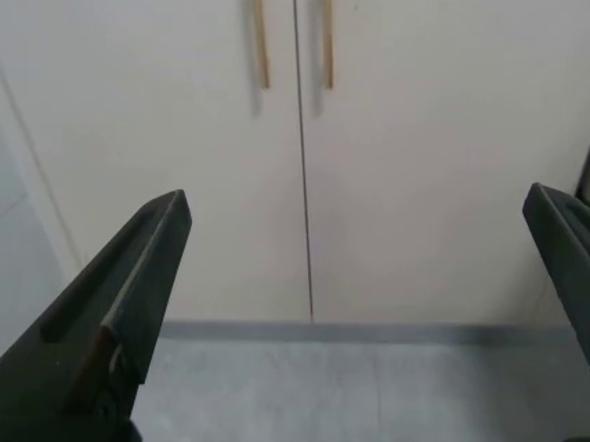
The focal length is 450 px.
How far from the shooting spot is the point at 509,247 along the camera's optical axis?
71.6 centimetres

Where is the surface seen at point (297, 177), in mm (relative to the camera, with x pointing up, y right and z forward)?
(66, 4, 680)

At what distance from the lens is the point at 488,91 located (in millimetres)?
575

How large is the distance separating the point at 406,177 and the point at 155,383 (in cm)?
64.2

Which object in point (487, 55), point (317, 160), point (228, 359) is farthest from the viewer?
point (228, 359)

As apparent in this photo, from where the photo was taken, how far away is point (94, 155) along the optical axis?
69.1 centimetres

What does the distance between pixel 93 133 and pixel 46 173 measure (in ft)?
0.38

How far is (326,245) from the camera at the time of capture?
75.2 cm

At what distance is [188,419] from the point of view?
0.85 m

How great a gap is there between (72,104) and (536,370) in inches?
36.99

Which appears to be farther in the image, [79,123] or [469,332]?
[469,332]

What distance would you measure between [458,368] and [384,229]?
0.37m

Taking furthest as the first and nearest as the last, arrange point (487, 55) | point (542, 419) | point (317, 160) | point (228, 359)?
point (228, 359), point (542, 419), point (317, 160), point (487, 55)

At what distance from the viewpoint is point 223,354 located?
37.58 inches

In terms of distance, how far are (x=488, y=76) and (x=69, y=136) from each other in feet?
1.94

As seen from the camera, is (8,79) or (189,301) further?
(189,301)

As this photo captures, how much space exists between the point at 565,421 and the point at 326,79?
0.74m

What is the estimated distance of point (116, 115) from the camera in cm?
65.0

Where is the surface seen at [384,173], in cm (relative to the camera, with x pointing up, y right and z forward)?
(7.1, 13.3, 66.2)

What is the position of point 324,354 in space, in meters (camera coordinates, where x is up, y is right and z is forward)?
(-0.277, 0.060, 0.934)

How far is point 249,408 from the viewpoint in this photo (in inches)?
33.75

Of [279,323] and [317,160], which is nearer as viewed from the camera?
[317,160]

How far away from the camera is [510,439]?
0.76 m
